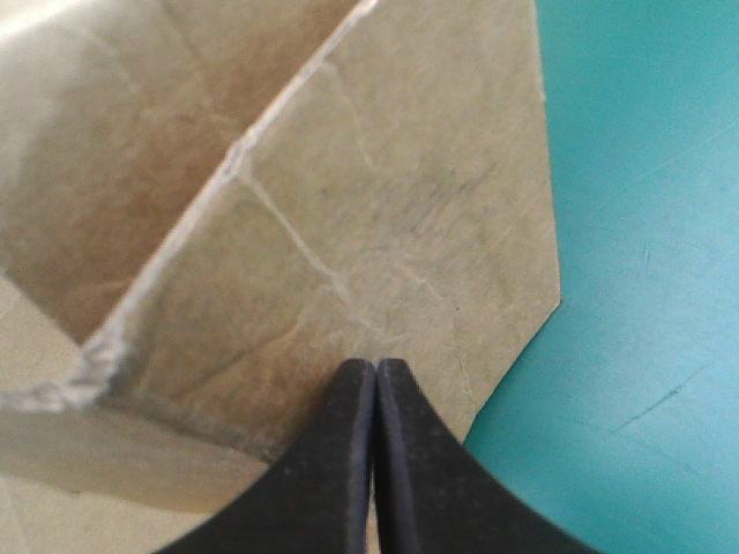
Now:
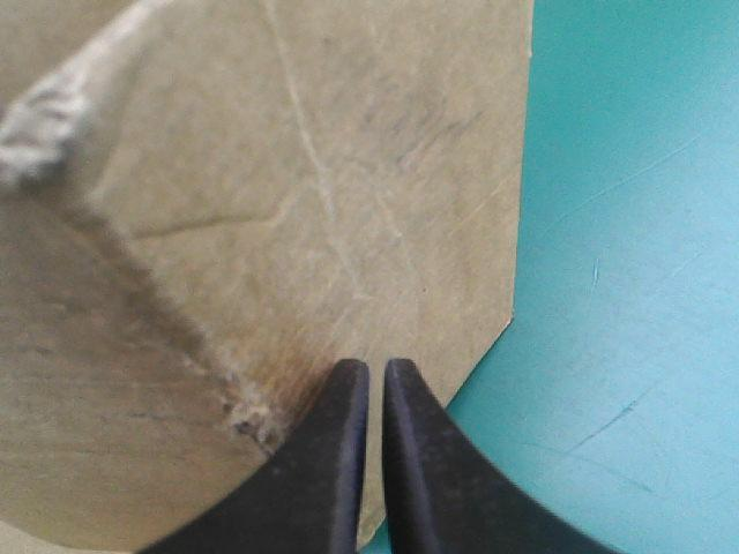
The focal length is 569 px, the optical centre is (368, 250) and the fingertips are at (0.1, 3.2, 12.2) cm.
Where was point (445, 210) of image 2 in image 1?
[469, 245]
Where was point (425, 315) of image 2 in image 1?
[461, 327]
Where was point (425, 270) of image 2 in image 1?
[456, 295]
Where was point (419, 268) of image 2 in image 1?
[449, 295]
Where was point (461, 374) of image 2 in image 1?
[508, 359]
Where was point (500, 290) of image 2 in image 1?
[543, 283]
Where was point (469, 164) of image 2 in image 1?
[490, 203]
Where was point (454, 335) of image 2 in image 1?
[496, 332]
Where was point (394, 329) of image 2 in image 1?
[428, 350]
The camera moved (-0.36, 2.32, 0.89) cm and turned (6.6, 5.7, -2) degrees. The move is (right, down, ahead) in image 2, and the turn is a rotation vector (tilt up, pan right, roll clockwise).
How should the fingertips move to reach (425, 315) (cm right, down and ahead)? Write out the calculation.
Match in image 1: (461, 327)
Lens distortion: small
Without the rotation = (461, 327) rotated by (-6.6, -5.7, 2) degrees = (401, 396)
Shift in y = 396 - 315 = 81 px
Pixels from centre = 396 - 250 = 146 px
Depth = (focal length * move down - pixels from centre * move ahead) / shift = (569 * 2.32 - 146 * 0.89) / 81 = (1320.08 - 129.94) / 81 = 1190.14 / 81 = 14.7 cm
Right of the camera = (x - centre x) * depth / focal length = (425 - 368) * 14.7 / 569 = 1.5 cm
Down from the camera = (y - centre y) * depth / focal length = (315 - 250) * 14.7 / 569 = 1.7 cm
Offset = (right, down, depth) - fingertips = (1.5, 1.7, 14.7) - (0.1, 3.2, 12.2) = (1.4, -1.5, 2.5) cm
Between the fingers? no
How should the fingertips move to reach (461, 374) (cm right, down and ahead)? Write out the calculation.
Match in image 1: (508, 359)
Lens distortion: small
Without the rotation = (508, 359) rotated by (-6.6, -5.7, 2) degrees = (447, 430)
Shift in y = 430 - 374 = 56 px
Pixels from centre = 430 - 250 = 180 px
Depth = (focal length * move down - pixels from centre * move ahead) / shift = (569 * 2.32 - 180 * 0.89) / 56 = (1320.08 - 160.2) / 56 = 1159.88 / 56 = 20.7 cm
Right of the camera = (x - centre x) * depth / focal length = (461 - 368) * 20.7 / 569 = 3.4 cm
Down from the camera = (y - centre y) * depth / focal length = (374 - 250) * 20.7 / 569 = 4.5 cm
Offset = (right, down, depth) - fingertips = (3.4, 4.5, 20.7) - (0.1, 3.2, 12.2) = (3.3, 1.3, 8.5) cm
Between the fingers? no
